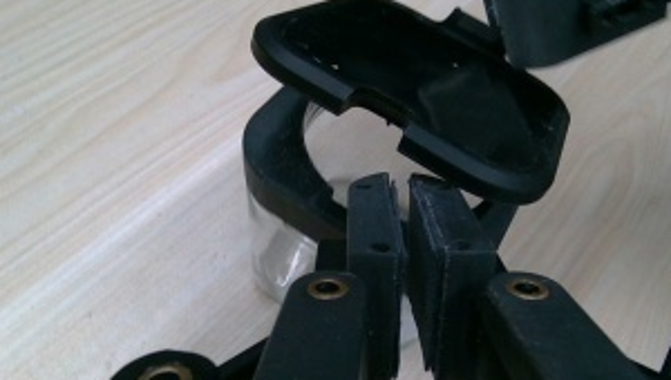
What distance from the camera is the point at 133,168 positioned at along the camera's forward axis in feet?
0.713

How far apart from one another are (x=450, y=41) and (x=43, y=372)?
0.173m

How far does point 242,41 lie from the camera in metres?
0.270

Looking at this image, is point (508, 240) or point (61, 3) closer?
point (508, 240)

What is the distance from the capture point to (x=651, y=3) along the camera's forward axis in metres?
0.110

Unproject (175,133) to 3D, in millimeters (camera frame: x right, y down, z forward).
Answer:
(-73, -26, 231)

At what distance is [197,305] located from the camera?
0.187 m

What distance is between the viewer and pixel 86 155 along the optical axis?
0.219 meters

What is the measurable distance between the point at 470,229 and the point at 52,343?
0.160 metres

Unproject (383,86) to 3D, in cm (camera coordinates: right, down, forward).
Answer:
(1.3, -2.7, 13.0)

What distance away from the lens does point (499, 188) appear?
11.8cm

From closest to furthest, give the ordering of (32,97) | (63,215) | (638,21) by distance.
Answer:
(638,21), (63,215), (32,97)

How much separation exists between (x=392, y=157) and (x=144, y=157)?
11.4 cm

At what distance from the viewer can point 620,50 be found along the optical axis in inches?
12.28

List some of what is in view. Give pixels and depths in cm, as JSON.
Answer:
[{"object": "lid", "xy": [419, 92], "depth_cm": 13.3}]

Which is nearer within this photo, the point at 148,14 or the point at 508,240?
the point at 508,240

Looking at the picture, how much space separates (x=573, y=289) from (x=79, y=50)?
0.263m

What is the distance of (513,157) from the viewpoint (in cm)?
12.6
